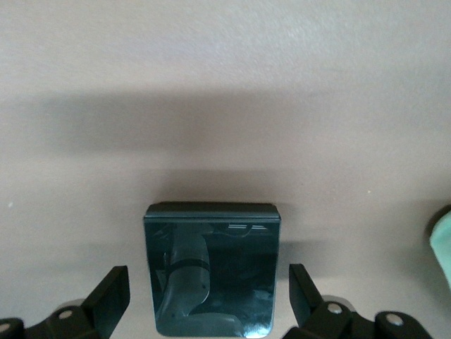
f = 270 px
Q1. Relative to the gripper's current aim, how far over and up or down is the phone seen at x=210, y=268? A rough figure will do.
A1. Jog 2 mm right and 9 mm up.

